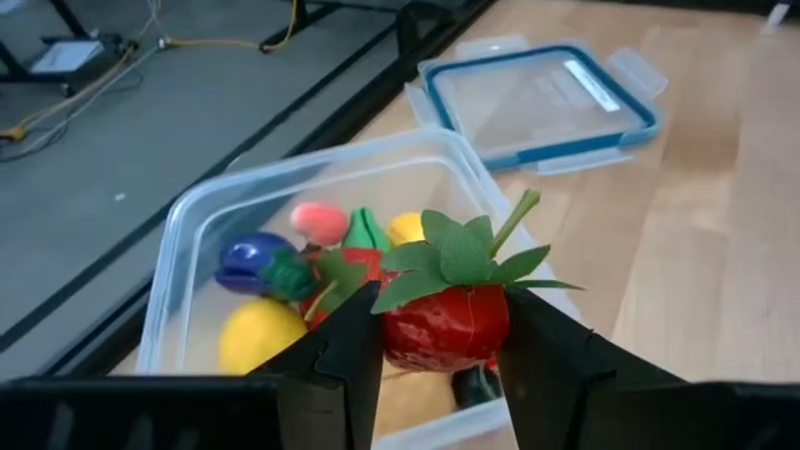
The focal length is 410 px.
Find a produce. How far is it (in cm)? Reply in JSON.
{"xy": [265, 325], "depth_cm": 18.9}
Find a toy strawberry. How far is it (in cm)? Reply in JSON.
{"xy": [440, 304], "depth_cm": 8.5}
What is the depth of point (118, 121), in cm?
211.9
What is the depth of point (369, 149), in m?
0.238
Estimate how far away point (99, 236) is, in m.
1.529
